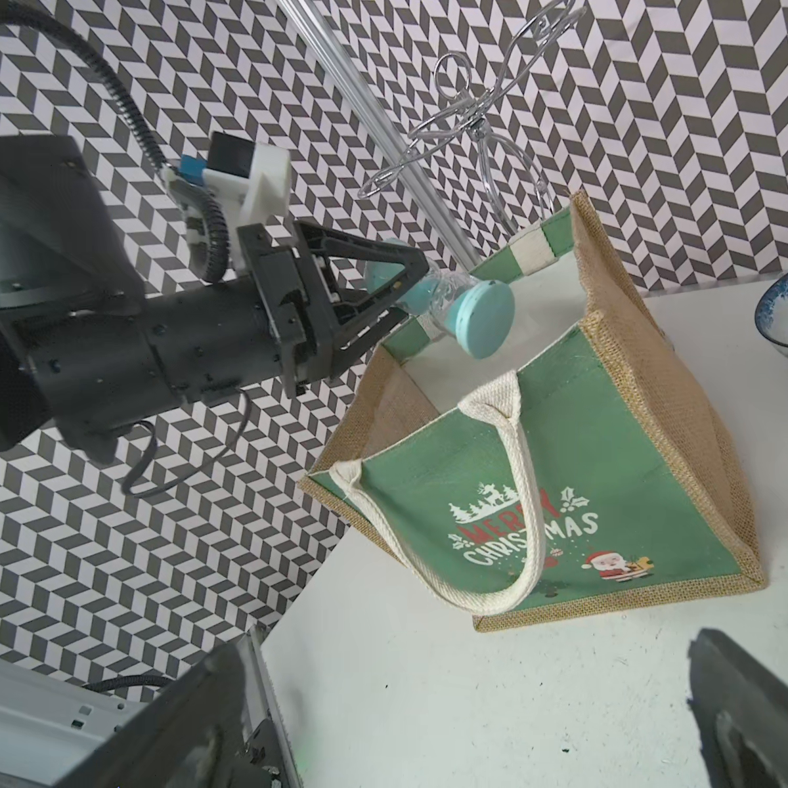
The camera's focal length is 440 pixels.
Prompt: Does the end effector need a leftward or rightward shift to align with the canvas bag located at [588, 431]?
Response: right

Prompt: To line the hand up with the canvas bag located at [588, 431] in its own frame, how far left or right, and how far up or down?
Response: 3.3 in to the right, then 1.3 in down

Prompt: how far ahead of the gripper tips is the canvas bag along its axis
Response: 6.2 in

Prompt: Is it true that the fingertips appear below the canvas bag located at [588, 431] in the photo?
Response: yes

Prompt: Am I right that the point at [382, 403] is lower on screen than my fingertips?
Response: no

